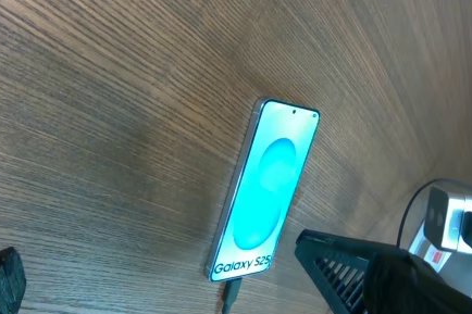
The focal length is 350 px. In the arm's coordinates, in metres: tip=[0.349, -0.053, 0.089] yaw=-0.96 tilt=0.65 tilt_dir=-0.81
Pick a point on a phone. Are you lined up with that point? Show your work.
Phone: pixel (282, 128)
Going straight down, the gripper lands at: (70, 149)
Offset right in the image ≈ 0.149 m
Offset up in the image ≈ -0.015 m (measured parallel to the ground, though from here the point appears above the landing spot)
Image right, in the arm's axes = (cos(yaw), sin(yaw)) = (cos(-0.96), sin(-0.96)) = (0.574, -0.819)
Image up, in the arm's axes = (-sin(yaw), cos(yaw)) = (0.819, 0.574)
Move = offset right × image right + offset up × image up = 0.149 × (0.574, -0.819) + (-0.015) × (0.819, 0.574) = (0.073, -0.131) m
New position = tip + move = (0.349, -0.053) + (0.073, -0.131) = (0.422, -0.184) m
Distance to move = √(0.073² + (-0.131)²) = 0.150 m
Lined up (within 0.02 m)? 0.150 ≥ 0.02, so no
